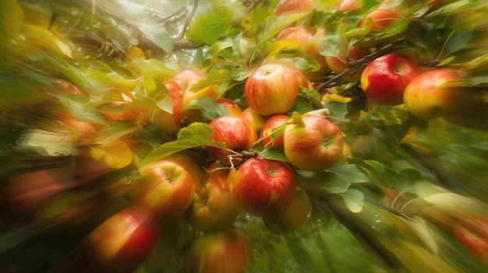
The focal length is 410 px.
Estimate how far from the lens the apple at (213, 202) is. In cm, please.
48.7 cm.

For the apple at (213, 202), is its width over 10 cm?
No.

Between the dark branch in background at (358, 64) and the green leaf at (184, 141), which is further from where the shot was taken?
The dark branch in background.

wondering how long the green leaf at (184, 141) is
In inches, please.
3.6 in.

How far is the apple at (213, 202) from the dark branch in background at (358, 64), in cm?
28.6 cm.

